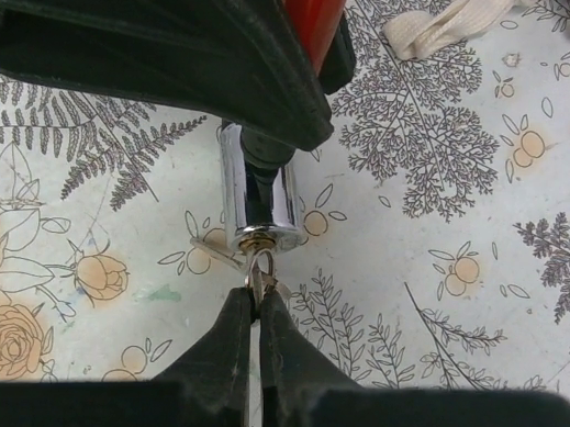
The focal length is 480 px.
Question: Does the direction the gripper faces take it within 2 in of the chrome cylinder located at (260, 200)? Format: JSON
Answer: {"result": true}

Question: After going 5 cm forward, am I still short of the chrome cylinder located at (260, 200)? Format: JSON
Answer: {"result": false}

